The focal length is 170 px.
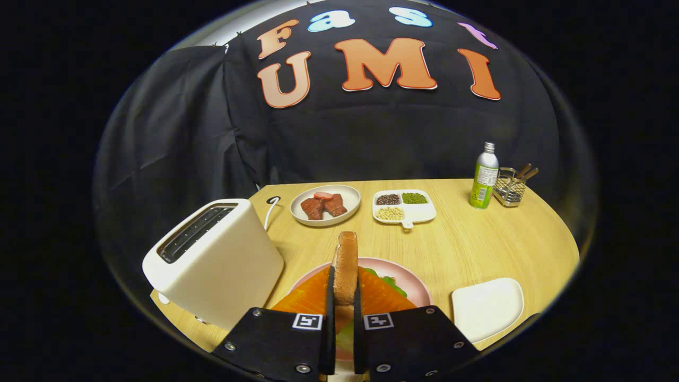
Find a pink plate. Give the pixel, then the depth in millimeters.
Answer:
(408, 278), 220 millimeters

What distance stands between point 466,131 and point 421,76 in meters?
0.32

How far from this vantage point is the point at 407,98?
54.1cm

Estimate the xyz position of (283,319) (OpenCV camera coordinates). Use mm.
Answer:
(-29, 66, 59)

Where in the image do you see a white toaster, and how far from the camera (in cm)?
[215, 260], 14.4 cm

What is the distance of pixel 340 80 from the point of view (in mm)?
567

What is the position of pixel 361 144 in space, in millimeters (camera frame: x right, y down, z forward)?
(74, -268, 715)

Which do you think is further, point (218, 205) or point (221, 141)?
point (221, 141)

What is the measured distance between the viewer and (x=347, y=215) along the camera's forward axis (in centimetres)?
43.1

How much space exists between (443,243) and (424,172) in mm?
472

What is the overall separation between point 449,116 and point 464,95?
5.77 inches

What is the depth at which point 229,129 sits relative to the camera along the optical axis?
29.36 inches

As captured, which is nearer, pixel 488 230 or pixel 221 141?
pixel 488 230

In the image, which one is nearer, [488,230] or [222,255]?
[222,255]

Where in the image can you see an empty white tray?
[488,307]

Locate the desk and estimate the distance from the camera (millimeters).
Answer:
(477, 244), 277 millimeters

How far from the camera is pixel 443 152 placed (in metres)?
0.62

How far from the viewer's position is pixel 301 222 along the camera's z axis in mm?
434

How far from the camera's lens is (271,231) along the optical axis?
426 mm

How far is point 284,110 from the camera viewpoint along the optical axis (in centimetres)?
71.9

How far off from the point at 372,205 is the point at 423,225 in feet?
0.56
